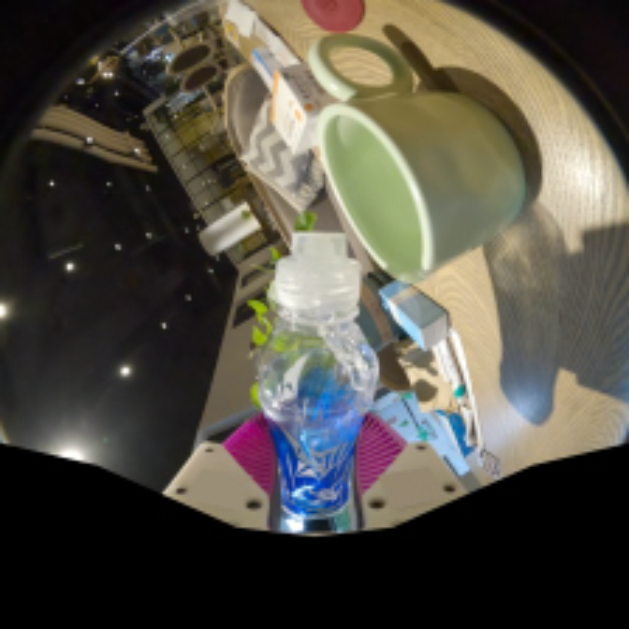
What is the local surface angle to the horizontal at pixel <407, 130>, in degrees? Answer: 88°.
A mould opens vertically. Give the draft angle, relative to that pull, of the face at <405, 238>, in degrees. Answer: 7°.
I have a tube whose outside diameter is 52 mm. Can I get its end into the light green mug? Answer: Yes.
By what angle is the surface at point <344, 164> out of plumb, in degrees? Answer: 9°.
